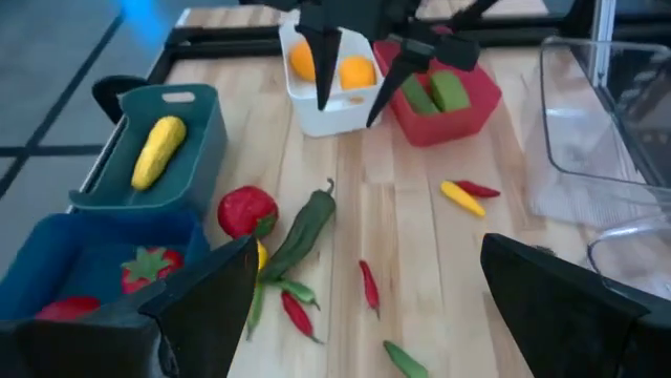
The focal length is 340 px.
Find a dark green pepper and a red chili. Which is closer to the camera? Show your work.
Dark green pepper: at (318, 210), depth ≈ 40.2 cm
Red chili: at (297, 314), depth ≈ 35.4 cm
Comparison: 35.4 < 40.2
Answer: red chili
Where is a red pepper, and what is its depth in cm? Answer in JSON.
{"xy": [478, 190], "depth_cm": 42.7}
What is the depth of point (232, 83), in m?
0.600
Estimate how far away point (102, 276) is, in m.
0.401
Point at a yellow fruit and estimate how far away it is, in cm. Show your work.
Position in the image: (166, 137)
Edge pixels: (133, 186), (178, 119)
Apparent size = √((178 - 133)² + (186 - 119)²) = 81 px
Real size ≈ 11.6 cm
Depth = focal length × real size / apparent size = 340 × 11.6 / 81 = 48.7 cm
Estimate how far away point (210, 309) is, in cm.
7.6
